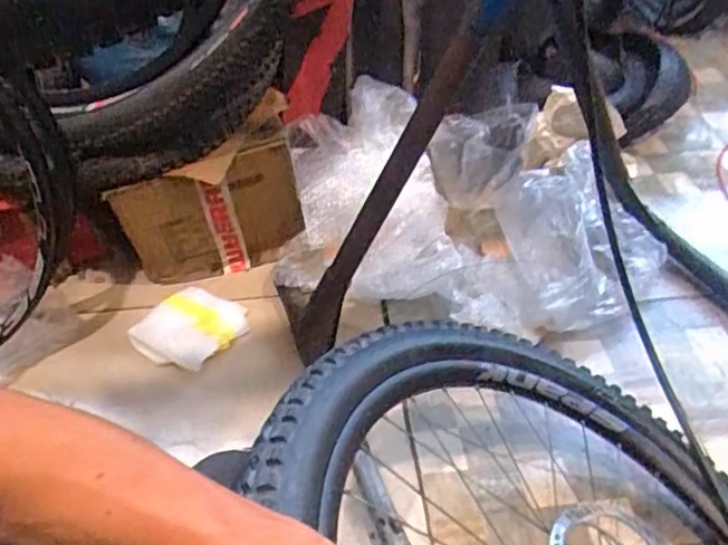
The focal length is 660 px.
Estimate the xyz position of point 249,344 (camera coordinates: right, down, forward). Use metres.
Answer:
(-0.185, 0.116, 1.060)

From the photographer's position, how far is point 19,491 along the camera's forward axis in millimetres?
332

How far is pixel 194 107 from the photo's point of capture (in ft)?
3.088

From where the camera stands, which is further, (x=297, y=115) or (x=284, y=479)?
(x=297, y=115)

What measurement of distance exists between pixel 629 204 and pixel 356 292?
1.569 feet

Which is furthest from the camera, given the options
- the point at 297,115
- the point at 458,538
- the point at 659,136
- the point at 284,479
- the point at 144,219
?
the point at 659,136

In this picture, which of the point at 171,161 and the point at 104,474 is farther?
the point at 171,161

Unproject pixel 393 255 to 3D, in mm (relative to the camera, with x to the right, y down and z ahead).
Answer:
(48, -28, 1073)

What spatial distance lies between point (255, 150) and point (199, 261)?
245 millimetres

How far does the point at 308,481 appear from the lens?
19.75 inches

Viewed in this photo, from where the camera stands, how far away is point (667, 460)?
0.796m

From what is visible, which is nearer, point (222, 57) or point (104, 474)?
point (104, 474)

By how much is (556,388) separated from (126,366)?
2.161ft

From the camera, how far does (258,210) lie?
1.125m

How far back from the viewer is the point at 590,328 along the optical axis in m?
1.050

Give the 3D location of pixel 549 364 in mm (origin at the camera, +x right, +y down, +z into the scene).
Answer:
(231, 114, 814)

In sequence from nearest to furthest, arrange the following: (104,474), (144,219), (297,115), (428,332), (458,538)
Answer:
(104,474)
(428,332)
(458,538)
(144,219)
(297,115)

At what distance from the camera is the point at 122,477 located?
358 mm

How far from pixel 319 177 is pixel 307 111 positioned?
0.169 metres

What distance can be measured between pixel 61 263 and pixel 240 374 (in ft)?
1.289

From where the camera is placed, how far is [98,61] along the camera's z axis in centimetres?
91.4

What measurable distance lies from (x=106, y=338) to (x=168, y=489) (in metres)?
0.766

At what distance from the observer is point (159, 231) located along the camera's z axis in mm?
1087
